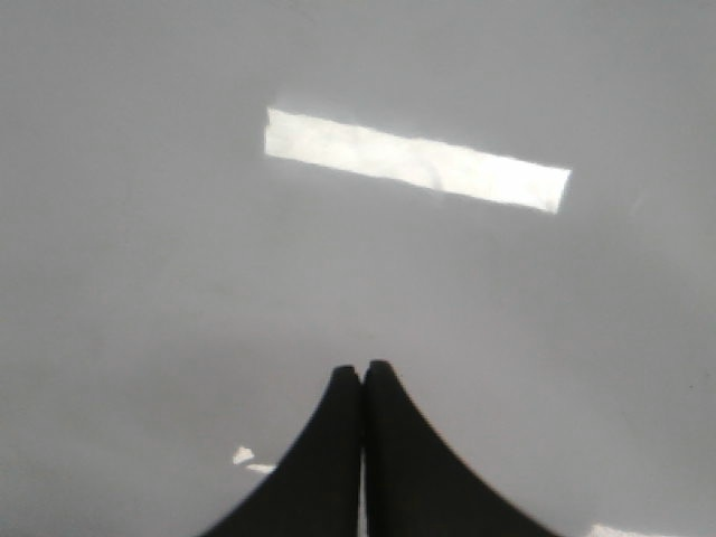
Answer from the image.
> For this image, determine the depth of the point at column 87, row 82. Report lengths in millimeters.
215 mm or so.
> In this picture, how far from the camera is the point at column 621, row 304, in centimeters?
Approximately 20 cm.
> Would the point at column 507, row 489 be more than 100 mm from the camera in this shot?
yes
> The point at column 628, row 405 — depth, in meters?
It's roughly 0.19 m from the lens.
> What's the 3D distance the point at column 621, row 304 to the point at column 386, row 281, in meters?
It comes to 0.09 m.
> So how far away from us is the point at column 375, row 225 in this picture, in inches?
8 in.
